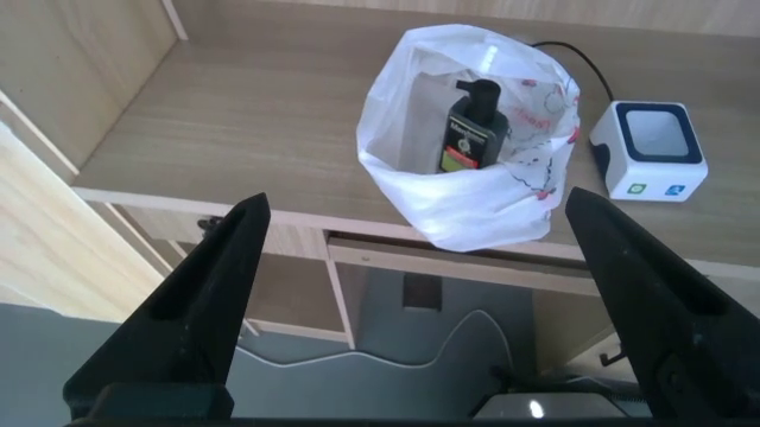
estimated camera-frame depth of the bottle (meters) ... 0.427
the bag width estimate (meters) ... 0.248
